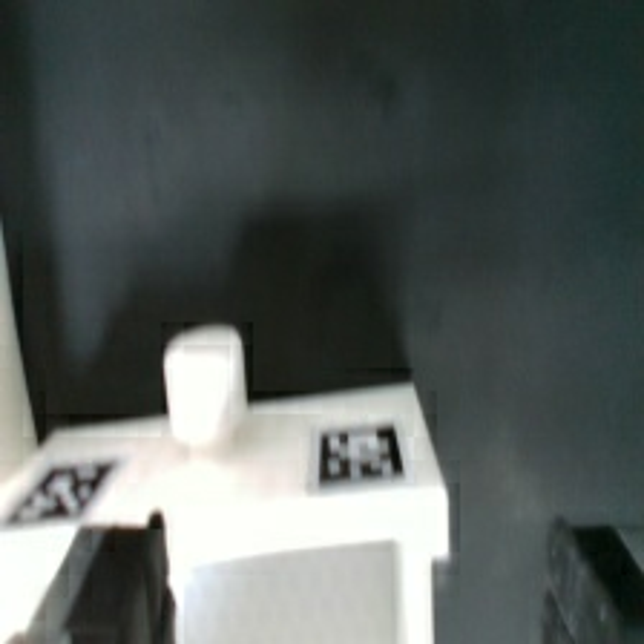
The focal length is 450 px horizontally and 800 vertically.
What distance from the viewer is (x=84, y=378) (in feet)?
0.46

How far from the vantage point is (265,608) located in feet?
0.49

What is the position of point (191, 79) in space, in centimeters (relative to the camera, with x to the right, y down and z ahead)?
(-3.8, -3.7, 12.6)

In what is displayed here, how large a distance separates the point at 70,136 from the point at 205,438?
0.06m

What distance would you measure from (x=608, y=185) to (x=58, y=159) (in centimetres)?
15.6

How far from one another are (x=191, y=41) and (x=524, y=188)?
0.314ft

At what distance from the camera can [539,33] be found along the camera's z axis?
0.403 feet

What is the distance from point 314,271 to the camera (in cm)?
13.4

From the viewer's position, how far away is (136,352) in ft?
0.45

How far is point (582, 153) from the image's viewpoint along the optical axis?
0.13 m

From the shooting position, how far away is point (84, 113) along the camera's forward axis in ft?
0.42

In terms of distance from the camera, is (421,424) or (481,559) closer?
(421,424)

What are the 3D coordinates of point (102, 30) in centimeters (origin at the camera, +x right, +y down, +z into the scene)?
(-6.1, -4.4, 12.5)

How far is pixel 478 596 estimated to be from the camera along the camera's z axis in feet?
0.48

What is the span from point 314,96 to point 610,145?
8.3 cm

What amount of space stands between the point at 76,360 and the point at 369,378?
0.09 metres

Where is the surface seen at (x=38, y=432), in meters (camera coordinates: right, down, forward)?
(-0.090, 0.020, 0.143)

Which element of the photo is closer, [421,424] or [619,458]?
[421,424]

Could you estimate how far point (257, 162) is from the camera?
0.424 feet
